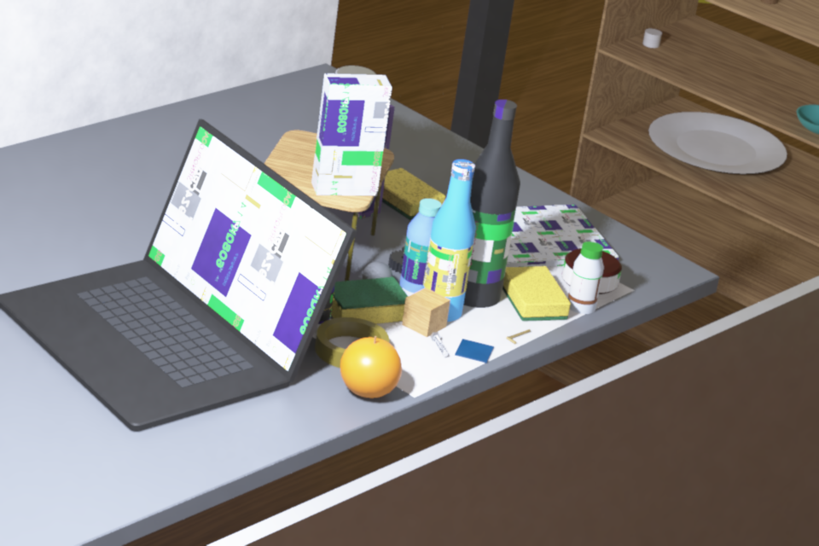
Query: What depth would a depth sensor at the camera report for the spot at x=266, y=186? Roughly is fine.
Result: 2.8 m
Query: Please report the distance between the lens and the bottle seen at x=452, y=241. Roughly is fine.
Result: 2.9 m
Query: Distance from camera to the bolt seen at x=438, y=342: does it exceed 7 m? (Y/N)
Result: N
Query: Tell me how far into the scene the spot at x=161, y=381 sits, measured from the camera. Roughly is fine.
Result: 2.7 m
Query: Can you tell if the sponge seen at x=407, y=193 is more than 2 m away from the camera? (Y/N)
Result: Y
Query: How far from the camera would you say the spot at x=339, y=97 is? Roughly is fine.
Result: 2.9 m
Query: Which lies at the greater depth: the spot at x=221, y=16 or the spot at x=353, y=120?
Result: the spot at x=221, y=16
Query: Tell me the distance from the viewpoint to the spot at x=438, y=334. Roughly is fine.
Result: 2.9 m
